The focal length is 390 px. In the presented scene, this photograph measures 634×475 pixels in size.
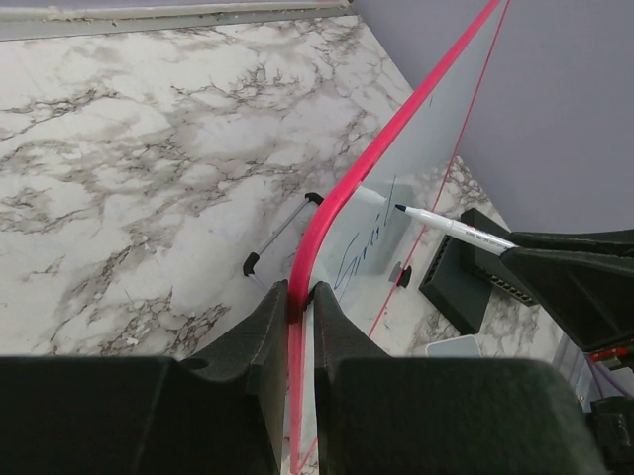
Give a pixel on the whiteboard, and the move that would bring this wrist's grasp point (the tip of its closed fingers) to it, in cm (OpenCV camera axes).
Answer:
(426, 119), offset (6.4, -8.5, 5.9)

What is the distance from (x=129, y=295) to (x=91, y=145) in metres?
0.150

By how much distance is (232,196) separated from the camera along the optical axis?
0.425m

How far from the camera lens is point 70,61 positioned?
15.15 inches

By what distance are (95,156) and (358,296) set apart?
0.287 meters

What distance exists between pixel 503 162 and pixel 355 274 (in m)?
0.631

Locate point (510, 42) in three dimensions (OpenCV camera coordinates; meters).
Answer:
(0.314, -0.330, 0.633)

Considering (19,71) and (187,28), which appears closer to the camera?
(19,71)

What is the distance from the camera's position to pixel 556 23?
586mm

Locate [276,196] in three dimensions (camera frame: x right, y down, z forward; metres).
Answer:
(-0.051, -0.054, 0.459)

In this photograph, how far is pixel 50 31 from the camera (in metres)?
0.386

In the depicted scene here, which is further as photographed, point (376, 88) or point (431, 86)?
point (376, 88)

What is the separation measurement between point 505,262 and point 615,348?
83mm

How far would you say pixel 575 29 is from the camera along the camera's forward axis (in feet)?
1.889

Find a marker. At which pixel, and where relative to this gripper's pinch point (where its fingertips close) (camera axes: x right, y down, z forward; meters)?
(451, 226), offset (0.085, -0.028, 0.082)

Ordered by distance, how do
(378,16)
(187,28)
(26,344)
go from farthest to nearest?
(378,16) > (187,28) > (26,344)

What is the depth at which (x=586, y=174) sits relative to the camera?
2.111 feet

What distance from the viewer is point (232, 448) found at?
0.062 meters

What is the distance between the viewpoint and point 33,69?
0.361 m
